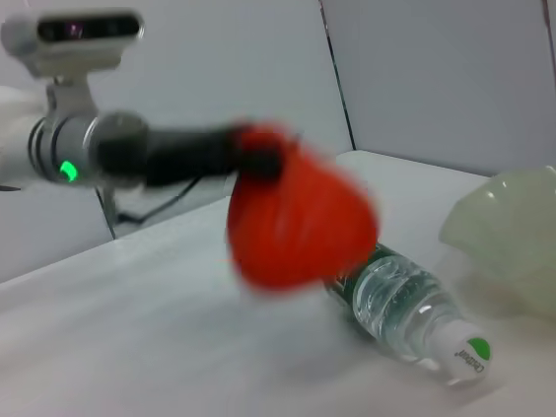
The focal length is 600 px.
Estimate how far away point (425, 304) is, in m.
0.386
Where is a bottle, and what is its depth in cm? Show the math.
Position in the image: (407, 312)
Edges: (389, 350), (445, 289)
Apparent span = √((445 - 389)² + (350 - 289)²) = 83 px
True span ≈ 5.7 cm
Depth = focal length × true span / apparent span = 600 × 5.7 / 83 = 41.2 cm
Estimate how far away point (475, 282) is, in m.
0.485
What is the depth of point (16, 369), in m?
0.555
